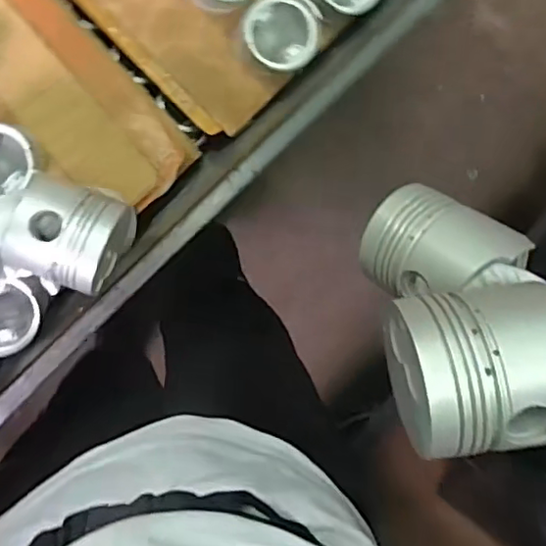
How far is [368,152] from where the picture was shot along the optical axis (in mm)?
1282

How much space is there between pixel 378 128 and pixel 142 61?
0.718 metres

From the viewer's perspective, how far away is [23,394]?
553 millimetres

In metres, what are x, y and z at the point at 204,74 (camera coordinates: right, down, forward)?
(-0.087, -0.251, 0.693)

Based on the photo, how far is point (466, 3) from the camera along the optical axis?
4.027 feet

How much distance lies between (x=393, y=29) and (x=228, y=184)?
0.234 m

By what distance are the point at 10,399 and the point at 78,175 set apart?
0.257 meters

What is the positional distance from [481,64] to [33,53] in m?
1.017

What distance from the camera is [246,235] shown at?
123.8 centimetres

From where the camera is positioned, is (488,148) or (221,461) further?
(488,148)

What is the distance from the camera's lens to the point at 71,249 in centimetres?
47.6

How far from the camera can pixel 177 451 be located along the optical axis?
17.62 inches

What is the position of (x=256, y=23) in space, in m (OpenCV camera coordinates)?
(-0.018, -0.279, 0.605)

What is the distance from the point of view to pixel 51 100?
638mm

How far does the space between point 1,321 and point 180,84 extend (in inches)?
13.47

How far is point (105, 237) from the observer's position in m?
0.480

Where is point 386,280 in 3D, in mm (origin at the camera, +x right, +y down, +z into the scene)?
(80, 0, 437)

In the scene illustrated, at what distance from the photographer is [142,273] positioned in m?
0.555

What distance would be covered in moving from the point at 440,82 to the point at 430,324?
1089 mm
